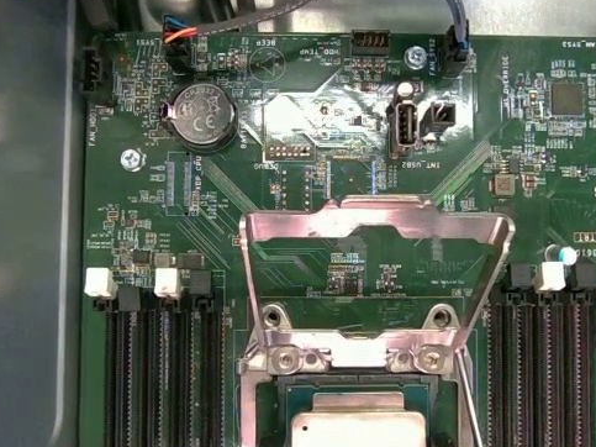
Input: What's the as-the-crow-flies distance from the spot at pixel (67, 164) to the green motherboard @ (306, 117) (mm)?
Output: 79 mm.
Input: Compute the depth of the spot at pixel (99, 335) in camera coordinates. [mm]
Output: 160 mm.
Input: Next, the distance between the spot at pixel (90, 372) and the spot at pixel (99, 335). [mm]
Output: 12 mm.
Input: Along the viewing direction, how far away is the green motherboard @ (306, 117) (mm)?
Output: 166 mm.
Input: What's the depth to the spot at pixel (537, 180) (mm)?
Output: 160 mm.
Input: The spot at pixel (90, 372) is how far from the camera (mm)?
Output: 159 mm.
